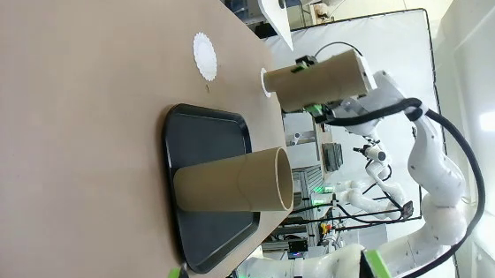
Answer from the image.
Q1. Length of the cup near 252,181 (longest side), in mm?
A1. Estimated 167 mm.

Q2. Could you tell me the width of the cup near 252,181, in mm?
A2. Somewhere near 71 mm.

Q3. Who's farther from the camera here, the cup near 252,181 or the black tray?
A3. The black tray, I'd say.

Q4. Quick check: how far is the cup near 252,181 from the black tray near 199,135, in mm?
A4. 192 mm or so.

